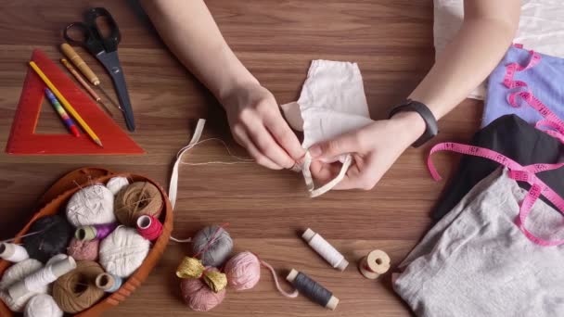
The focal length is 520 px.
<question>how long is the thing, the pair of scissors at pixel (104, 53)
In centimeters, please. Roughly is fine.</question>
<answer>20</answer>
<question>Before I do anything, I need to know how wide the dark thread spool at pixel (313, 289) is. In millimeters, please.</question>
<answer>22</answer>
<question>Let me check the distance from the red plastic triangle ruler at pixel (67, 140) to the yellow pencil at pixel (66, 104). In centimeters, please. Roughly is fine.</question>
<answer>6</answer>
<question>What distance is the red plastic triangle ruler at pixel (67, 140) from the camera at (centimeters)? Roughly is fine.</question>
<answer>77</answer>
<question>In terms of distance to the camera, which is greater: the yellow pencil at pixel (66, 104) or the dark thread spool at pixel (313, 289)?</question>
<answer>yellow pencil</answer>
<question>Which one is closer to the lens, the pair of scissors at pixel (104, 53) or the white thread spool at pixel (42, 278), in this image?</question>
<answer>white thread spool</answer>
